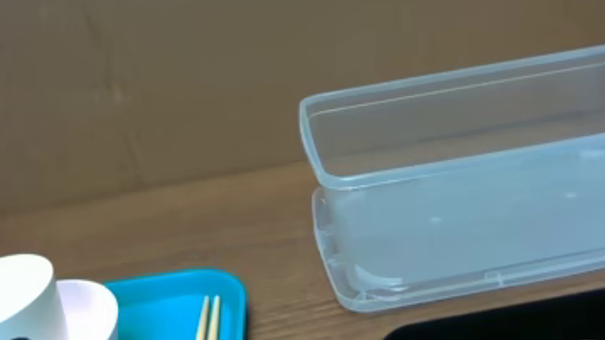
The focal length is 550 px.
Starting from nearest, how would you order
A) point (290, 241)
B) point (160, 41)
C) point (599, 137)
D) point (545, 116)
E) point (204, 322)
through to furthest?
point (599, 137), point (204, 322), point (290, 241), point (545, 116), point (160, 41)

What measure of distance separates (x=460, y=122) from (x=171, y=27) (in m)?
0.311

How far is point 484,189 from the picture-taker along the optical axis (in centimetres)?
36.8

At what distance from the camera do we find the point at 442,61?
0.612 meters

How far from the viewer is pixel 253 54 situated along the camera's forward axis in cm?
59.2

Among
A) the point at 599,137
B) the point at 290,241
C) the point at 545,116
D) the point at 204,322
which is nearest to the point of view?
the point at 599,137

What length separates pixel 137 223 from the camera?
0.575 metres

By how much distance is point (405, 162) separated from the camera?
0.540 meters

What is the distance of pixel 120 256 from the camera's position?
0.518 metres

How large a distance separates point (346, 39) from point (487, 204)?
28.5cm

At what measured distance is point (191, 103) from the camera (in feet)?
2.007

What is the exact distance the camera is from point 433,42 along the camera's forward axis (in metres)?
0.602

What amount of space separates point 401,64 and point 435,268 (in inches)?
11.20

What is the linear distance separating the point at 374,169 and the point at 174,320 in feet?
0.785

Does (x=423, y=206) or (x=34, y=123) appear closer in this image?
(x=423, y=206)

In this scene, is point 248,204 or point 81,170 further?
point 81,170

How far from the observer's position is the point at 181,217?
571 mm

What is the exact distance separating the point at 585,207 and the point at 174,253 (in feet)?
1.137

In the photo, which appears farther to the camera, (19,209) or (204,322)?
(19,209)

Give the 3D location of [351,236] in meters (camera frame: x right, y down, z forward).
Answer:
(0.033, 0.045, 0.375)

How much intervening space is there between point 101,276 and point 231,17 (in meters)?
0.289

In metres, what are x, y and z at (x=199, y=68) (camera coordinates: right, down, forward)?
(-0.111, -0.111, 0.594)

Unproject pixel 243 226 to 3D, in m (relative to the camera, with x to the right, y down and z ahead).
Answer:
(-0.057, 0.055, 0.535)
